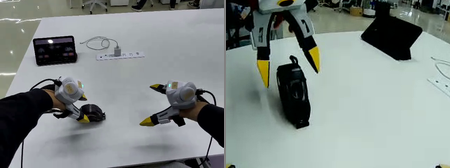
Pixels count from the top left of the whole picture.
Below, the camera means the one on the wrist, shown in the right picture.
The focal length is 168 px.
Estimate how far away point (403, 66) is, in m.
0.507
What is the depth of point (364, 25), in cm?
362.8
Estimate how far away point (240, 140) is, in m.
0.246
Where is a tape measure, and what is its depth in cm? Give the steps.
Pixel: (293, 92)
Endpoints: (288, 64), (300, 128)
Size in pixels = √((300 - 288)² + (128 - 64)²) = 65 px
Real size ≈ 11.1 cm
Distance from the camera = focal length · real size / size in pixels = 168 · 11.1 / 65 = 28.7 cm
